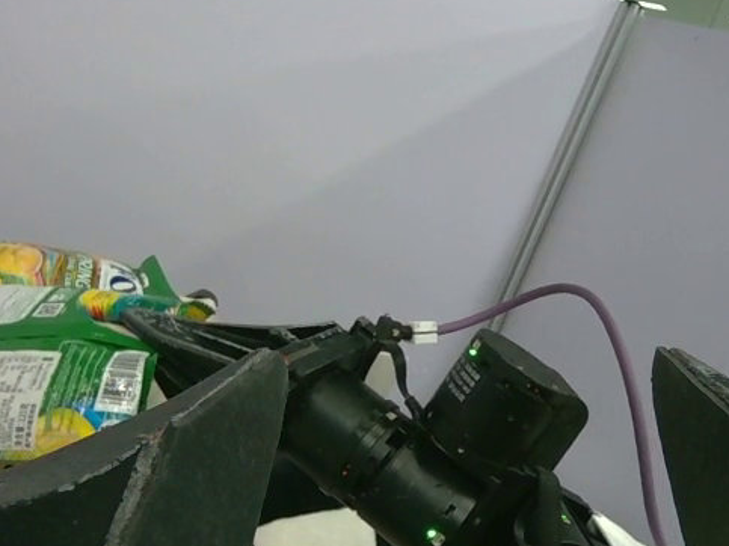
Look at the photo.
Q: Quick sanity check: the spot at pixel column 568, row 533 more than 48 centimetres out from the camera? Answer yes or no.
A: no
Q: Tell me the distance from the camera to the spot at pixel column 116, row 481. (Unit: centimeters) Number only.
A: 8.3
Q: How far back from the lens is the spot at pixel column 436, row 195, in centimeters? Number only.
A: 103.0
Q: How far from the camera would you say the spot at pixel column 465, row 528 is, in centimeters? Number only.
A: 31.3
Q: am i right that the spot at pixel column 210, row 190 is further from camera than the spot at pixel column 589, row 67
Answer yes or no.
A: no
Q: If I'm looking through this camera, how far away is the spot at pixel column 613, row 239, in centimeters? Number only.
A: 104.4
